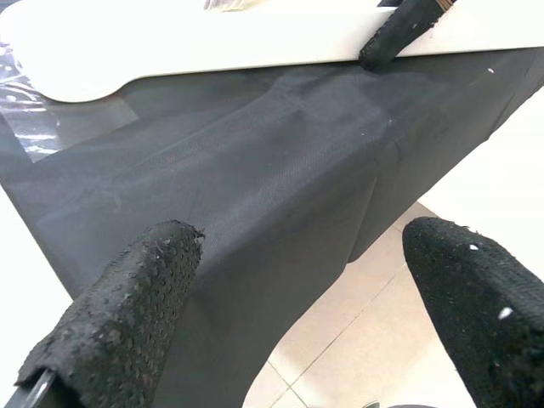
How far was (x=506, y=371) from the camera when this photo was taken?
0.060m

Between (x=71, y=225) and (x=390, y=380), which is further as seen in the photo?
(x=390, y=380)

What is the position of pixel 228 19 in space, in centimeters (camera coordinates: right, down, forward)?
(-2.7, -11.1, 20.5)

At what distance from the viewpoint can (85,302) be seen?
6.0cm

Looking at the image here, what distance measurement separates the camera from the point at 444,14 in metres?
0.249

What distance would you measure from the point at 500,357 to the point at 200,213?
0.441ft

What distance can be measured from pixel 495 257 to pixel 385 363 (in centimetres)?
88.0

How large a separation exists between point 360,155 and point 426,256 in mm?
131

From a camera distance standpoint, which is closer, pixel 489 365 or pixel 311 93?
pixel 489 365

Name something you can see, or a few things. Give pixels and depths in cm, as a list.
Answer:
- matt black woven cloth (280, 161): 19.8 cm

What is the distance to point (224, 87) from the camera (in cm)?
23.0

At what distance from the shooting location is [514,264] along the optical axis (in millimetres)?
67

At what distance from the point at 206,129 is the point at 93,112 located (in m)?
0.070

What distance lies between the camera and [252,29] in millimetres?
216

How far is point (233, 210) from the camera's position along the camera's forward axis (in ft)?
0.567

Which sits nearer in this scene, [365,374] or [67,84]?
[67,84]

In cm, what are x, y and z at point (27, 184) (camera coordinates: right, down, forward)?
(-12.5, -1.0, 17.3)

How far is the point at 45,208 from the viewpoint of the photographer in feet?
0.535
